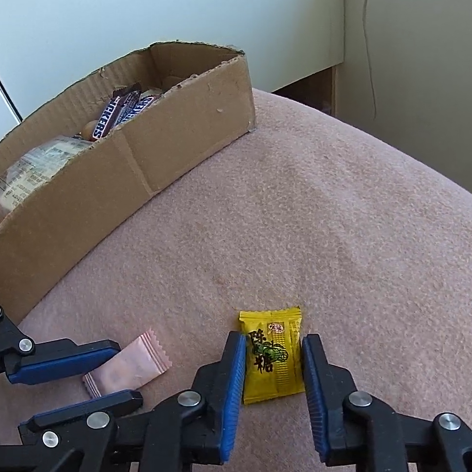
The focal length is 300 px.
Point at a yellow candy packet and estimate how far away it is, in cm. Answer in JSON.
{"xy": [274, 375], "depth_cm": 11.6}
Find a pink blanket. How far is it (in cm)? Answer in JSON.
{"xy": [442, 309], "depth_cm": 12.6}
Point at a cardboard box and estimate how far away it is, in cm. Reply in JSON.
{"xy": [204, 110], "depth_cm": 16.7}
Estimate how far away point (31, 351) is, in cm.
9.9
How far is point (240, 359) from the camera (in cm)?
10.2
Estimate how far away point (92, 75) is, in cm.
21.7
